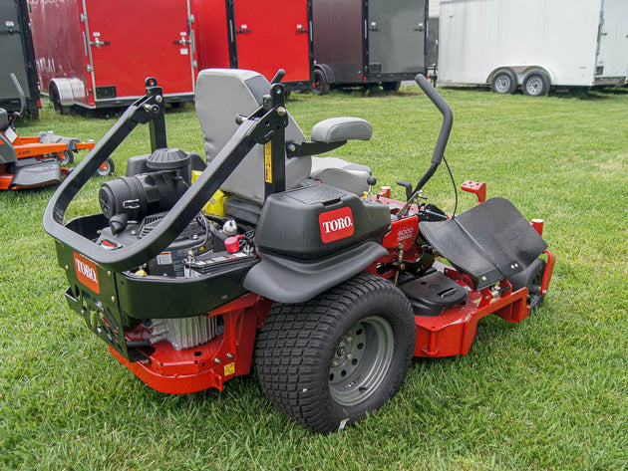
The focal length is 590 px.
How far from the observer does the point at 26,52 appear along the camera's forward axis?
34.3 ft

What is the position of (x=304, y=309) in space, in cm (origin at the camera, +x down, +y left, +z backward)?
(30, 4, -245)

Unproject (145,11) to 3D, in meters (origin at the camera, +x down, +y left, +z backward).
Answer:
(-4.29, 3.23, -11.30)

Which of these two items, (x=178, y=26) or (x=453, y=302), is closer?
(x=453, y=302)

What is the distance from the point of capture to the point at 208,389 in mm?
2895

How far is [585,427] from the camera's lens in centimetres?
259

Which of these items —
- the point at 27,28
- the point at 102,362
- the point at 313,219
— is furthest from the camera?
the point at 27,28

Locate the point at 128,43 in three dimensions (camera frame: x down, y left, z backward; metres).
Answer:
(-3.67, 3.55, -11.28)

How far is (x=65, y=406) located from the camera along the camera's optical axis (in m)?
2.73

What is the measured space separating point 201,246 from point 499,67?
15606 millimetres

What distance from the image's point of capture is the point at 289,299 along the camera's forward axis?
2207 millimetres

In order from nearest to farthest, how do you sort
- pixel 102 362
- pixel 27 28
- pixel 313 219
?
pixel 313 219
pixel 102 362
pixel 27 28

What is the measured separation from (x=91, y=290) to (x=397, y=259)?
158 centimetres

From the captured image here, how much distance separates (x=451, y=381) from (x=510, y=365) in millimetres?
367

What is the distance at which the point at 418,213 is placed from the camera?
11.2 ft

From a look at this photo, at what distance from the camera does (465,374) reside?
2.98 metres

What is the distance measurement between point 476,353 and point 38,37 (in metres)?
13.9

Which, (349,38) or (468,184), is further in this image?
(349,38)

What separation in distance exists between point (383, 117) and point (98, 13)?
563cm

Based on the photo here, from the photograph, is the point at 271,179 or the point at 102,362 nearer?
the point at 271,179

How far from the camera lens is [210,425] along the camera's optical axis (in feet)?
8.59

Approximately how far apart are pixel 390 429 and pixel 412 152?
5956mm

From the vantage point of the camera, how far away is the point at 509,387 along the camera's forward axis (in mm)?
2867
